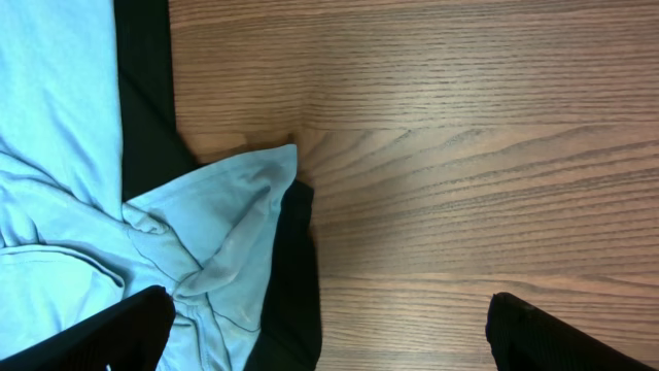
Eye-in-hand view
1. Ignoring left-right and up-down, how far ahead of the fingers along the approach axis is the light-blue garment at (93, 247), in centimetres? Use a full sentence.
Along the gripper's pointing direction, the light-blue garment at (93, 247) lies ahead of the fingertips by 15.8 cm.
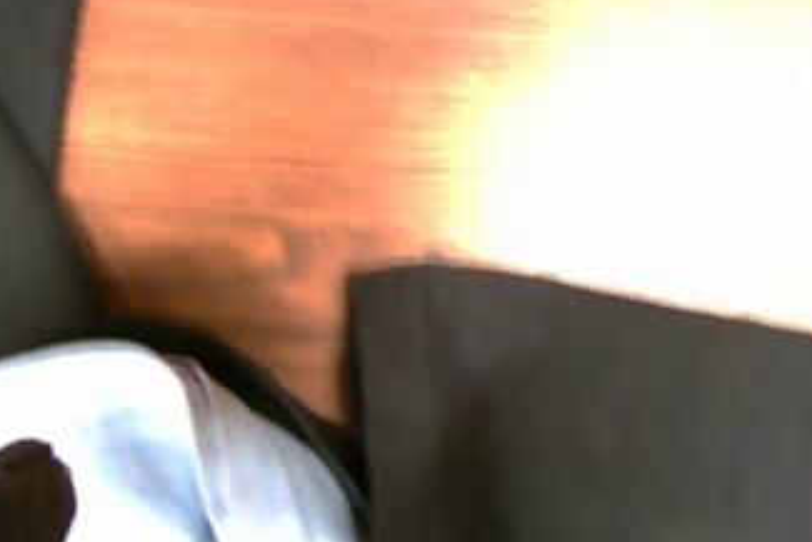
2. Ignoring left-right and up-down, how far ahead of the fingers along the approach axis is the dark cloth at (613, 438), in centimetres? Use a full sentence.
Along the gripper's pointing direction, the dark cloth at (613, 438) lies ahead of the fingertips by 8.7 cm.
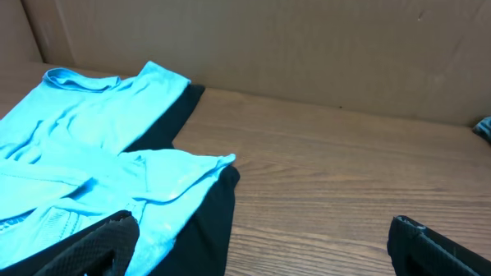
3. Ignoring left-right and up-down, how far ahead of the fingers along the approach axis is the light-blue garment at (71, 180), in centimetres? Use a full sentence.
Along the gripper's pointing direction, the light-blue garment at (71, 180) lies ahead of the fingertips by 15.9 cm.
